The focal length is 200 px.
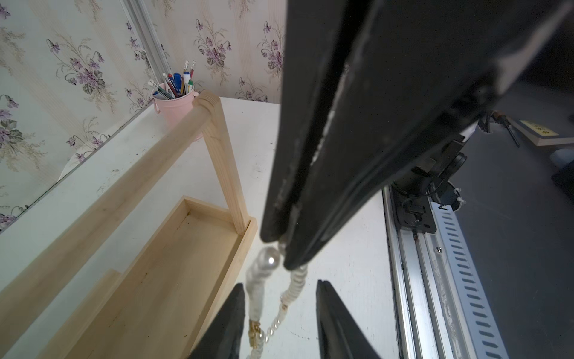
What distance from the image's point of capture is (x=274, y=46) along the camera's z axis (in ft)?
1.984

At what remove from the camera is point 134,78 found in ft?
2.109

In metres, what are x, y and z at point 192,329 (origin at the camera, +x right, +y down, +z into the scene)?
(-0.128, 0.200, 0.282)

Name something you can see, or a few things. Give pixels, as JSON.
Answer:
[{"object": "necklace", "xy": [259, 280]}]

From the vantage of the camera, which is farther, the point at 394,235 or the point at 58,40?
the point at 58,40

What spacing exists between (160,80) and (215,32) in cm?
28.0

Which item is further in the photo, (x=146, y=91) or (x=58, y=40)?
(x=146, y=91)

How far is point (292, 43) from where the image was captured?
44mm

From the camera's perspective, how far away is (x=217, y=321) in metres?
0.070

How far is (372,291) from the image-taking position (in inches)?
12.31

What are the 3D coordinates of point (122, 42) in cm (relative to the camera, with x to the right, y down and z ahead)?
(-47.5, -37.0, 59.1)

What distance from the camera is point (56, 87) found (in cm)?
46.2

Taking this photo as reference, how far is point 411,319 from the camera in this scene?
0.295 metres

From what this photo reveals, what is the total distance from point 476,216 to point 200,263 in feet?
1.711

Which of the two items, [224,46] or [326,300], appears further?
[224,46]

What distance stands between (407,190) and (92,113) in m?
0.799

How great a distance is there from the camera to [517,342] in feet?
0.888

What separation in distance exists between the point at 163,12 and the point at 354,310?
85.5 cm
